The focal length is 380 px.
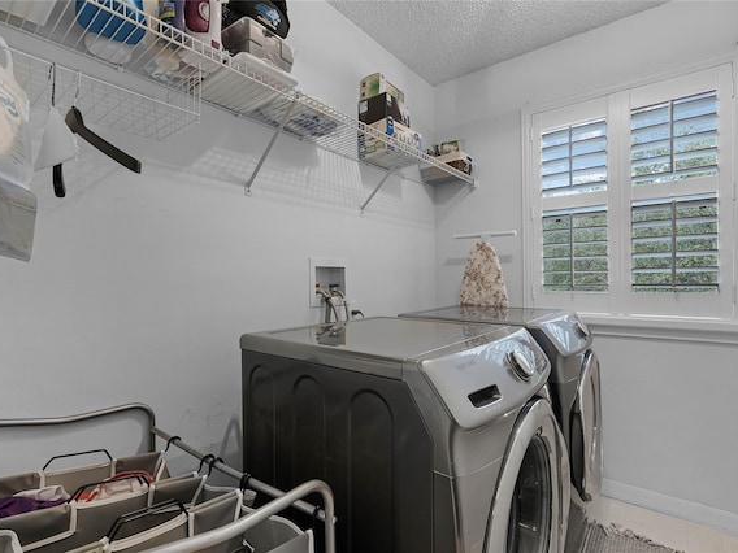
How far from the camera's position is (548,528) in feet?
3.63

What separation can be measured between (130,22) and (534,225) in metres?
2.16

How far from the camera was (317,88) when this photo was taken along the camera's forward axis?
1.82m

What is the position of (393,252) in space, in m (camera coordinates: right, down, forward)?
(0.15, -0.15, 2.29)

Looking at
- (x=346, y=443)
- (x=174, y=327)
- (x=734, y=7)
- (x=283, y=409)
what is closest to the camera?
(x=346, y=443)

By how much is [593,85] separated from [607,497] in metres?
2.36

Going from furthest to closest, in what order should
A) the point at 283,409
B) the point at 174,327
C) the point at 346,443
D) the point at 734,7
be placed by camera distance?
the point at 734,7
the point at 174,327
the point at 283,409
the point at 346,443

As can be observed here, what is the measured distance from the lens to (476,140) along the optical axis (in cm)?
259

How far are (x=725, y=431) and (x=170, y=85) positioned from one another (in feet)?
9.25

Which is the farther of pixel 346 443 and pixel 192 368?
pixel 192 368

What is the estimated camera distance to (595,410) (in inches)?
64.7

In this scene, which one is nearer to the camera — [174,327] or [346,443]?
[346,443]

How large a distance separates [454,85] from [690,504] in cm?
282

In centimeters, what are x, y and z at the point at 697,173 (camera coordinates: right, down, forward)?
(165, -52, 187)

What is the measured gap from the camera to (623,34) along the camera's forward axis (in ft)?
6.83

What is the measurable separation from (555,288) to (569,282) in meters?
0.09

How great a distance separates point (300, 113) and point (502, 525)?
1.47 meters

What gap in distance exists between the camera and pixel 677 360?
1.93 m

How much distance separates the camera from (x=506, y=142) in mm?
2456

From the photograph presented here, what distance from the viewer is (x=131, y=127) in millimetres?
1197

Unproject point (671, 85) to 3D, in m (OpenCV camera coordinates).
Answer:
(1.58, -1.00, 1.94)

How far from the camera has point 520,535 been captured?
46.1 inches

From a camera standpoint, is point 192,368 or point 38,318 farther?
point 192,368
